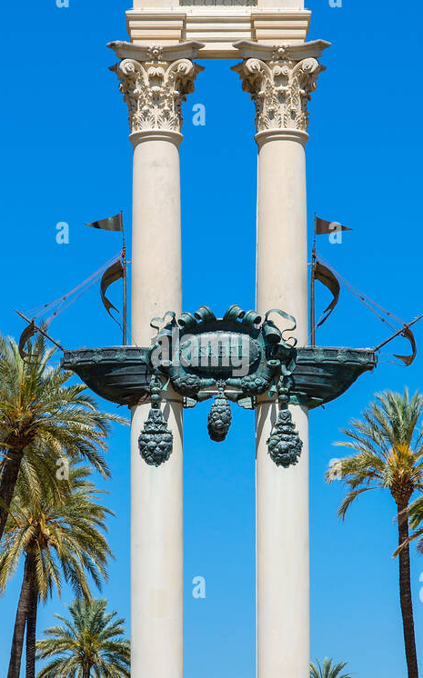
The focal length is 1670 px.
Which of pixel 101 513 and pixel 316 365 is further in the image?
pixel 101 513

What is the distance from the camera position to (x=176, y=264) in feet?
94.8

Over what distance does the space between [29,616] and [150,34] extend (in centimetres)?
2934

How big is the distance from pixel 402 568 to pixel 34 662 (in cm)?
1240

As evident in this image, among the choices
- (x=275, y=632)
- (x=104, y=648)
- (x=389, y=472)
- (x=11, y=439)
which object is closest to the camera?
(x=275, y=632)

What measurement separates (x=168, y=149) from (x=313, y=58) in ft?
9.87

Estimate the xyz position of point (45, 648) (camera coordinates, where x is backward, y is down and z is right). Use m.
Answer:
(-74.28, 13.82, -7.39)

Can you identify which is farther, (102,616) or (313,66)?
(102,616)

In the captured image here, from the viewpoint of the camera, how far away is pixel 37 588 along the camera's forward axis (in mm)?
55716

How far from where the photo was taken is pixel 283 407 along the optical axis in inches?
1115

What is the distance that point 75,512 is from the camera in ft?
178

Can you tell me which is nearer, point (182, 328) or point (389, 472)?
point (182, 328)

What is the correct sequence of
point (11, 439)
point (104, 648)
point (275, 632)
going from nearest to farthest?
point (275, 632) → point (11, 439) → point (104, 648)

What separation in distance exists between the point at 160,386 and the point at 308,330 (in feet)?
9.34

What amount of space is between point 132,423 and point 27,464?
19377mm

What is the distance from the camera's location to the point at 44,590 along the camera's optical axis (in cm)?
5606

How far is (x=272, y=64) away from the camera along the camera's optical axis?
29606mm

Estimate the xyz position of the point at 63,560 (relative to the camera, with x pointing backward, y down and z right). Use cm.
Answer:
(-5407, 718, -481)

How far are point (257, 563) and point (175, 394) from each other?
3.17 m

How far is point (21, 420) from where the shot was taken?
1793 inches

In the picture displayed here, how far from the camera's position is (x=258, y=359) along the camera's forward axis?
2839 centimetres

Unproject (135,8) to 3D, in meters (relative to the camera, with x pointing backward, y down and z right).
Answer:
(-30.00, -5.88, -1.34)

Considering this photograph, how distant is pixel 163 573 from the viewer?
2760 centimetres
